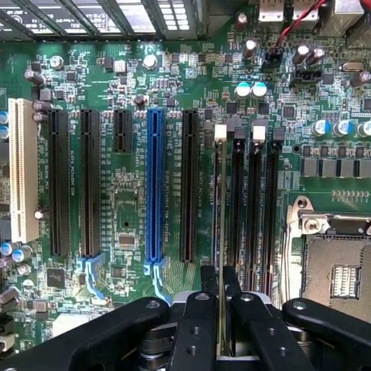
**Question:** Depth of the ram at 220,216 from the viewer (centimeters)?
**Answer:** 18 centimeters

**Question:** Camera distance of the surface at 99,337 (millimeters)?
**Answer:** 83 millimeters

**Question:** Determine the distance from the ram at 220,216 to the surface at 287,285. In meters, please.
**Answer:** 0.05 meters

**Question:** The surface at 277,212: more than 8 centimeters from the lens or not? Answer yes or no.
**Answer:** Yes

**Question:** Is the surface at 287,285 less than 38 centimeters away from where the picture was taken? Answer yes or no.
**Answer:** Yes

